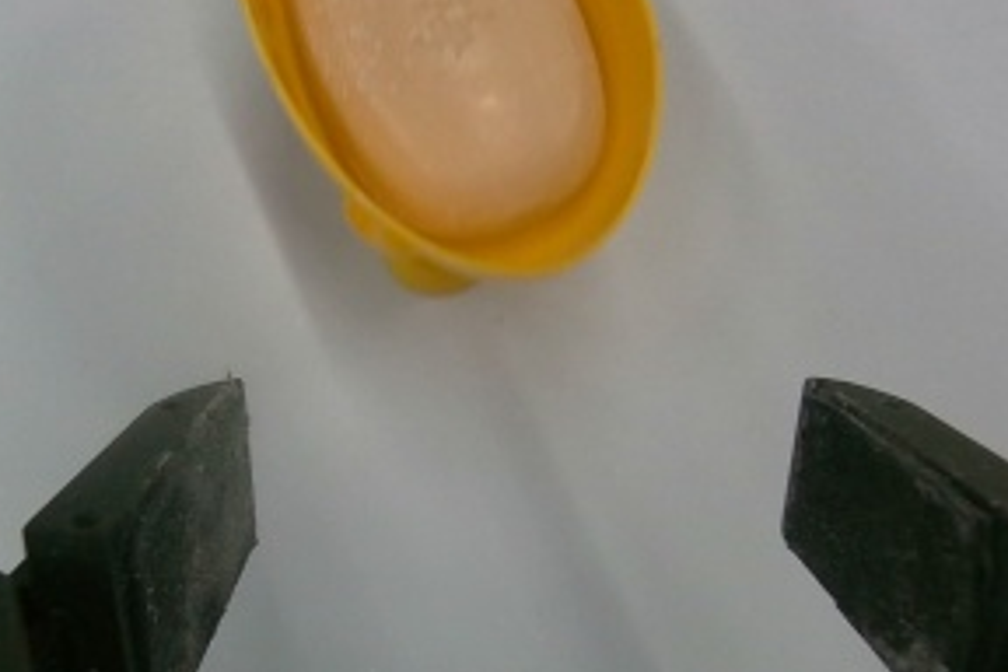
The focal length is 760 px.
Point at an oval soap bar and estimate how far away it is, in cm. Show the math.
Position in the image: (453, 64)
Opposite edges: (323, 105), (603, 105)
Span in pixels = 603 - 323 = 280 px
True span ≈ 5.9 cm
Depth = focal length * true span / span in pixels = 760 * 5.9 / 280 = 16.0 cm
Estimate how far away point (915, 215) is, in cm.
19.4
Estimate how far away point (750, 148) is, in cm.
19.8
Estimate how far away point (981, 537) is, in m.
0.067
